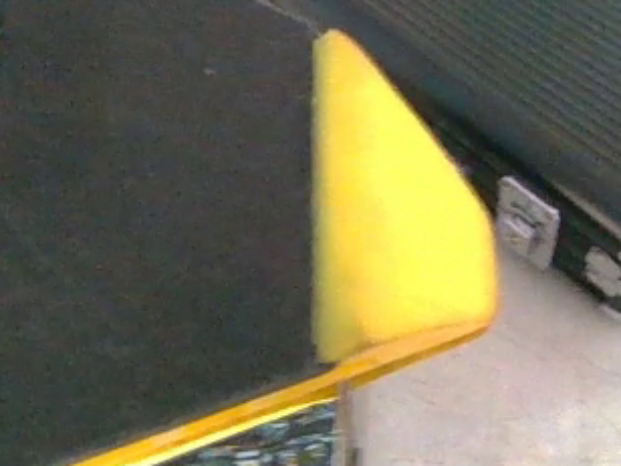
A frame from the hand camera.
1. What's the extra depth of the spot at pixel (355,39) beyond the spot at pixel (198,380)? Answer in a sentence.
How much farther the spot at pixel (355,39) is than the spot at pixel (198,380) from the camera: 10.0 in.
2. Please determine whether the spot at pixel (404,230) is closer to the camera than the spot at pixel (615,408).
yes
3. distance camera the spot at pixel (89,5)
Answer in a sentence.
In camera coordinates, the spot at pixel (89,5) has a depth of 2.9 in.
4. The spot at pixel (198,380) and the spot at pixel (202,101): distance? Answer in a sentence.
The distance of the spot at pixel (198,380) from the spot at pixel (202,101) is about 1.0 in.
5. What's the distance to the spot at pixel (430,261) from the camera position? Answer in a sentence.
Relative to the camera, the spot at pixel (430,261) sits at a depth of 3.2 in.
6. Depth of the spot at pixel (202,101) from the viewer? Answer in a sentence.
The spot at pixel (202,101) lies at roughly 3.0 in from the camera.
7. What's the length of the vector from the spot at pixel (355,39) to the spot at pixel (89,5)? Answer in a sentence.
In the real scene, the spot at pixel (355,39) and the spot at pixel (89,5) are separated by 10.1 in, point to point.
